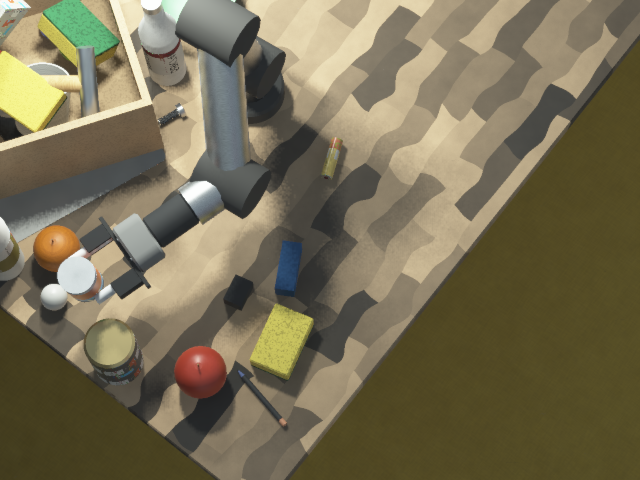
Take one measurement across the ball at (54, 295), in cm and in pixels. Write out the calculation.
Actual size ≈ 3.7 cm
Edges: (54, 284), (54, 309)
Size in pixels = 309 - 284 = 25 px
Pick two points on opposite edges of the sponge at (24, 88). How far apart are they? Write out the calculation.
Actual size ≈ 7.4 cm
Edges: (7, 114), (35, 73)
Size in pixels = √((35 - 7)² + (114 - 73)²) = 50 px
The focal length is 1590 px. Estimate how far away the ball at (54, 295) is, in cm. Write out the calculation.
Distance from the camera = focal length × actual size / size in pixels = 1590 × 3.7 / 25 = 235.3 cm
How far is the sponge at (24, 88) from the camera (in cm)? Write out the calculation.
Distance from the camera = focal length × actual size / size in pixels = 1590 × 7.4 / 50 = 235.3 cm
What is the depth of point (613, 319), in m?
3.202
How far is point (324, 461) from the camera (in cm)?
311.6
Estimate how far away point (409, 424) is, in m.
3.138
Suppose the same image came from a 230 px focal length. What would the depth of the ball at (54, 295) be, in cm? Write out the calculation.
Distance from the camera = focal length × actual size / size in pixels = 230 × 3.7 / 25 = 34.0 cm
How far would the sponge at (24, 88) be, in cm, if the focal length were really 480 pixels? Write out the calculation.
Distance from the camera = focal length × actual size / size in pixels = 480 × 7.4 / 50 = 71.0 cm
